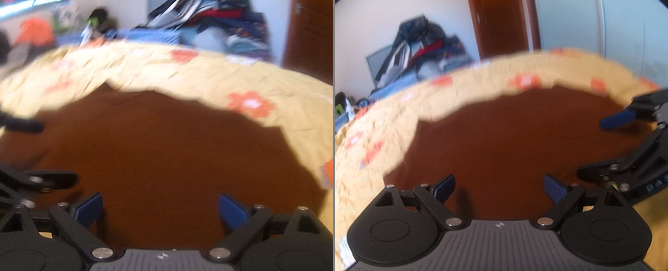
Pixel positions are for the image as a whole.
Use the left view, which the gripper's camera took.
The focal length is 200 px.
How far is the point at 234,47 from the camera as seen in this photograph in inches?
69.31

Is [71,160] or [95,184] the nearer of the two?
[95,184]

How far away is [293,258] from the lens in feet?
0.15

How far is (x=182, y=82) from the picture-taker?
41.3 cm

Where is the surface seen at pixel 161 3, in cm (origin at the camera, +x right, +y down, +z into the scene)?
(-5.3, -169.6, 216.0)

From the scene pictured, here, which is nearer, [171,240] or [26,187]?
[26,187]

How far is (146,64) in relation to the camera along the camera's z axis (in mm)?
506

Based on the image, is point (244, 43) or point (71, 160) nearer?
point (71, 160)

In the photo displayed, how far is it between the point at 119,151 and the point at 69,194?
0.08 meters

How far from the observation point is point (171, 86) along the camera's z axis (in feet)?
1.29

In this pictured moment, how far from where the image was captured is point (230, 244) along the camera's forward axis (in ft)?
0.20

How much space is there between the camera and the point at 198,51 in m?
0.63

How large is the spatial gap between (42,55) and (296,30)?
2.38 meters

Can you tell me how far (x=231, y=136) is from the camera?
0.26m

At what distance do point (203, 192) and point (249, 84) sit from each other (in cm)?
32.3

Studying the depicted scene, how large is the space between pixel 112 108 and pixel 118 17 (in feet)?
9.35

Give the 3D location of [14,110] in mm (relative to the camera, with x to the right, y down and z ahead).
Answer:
(-333, -62, 345)
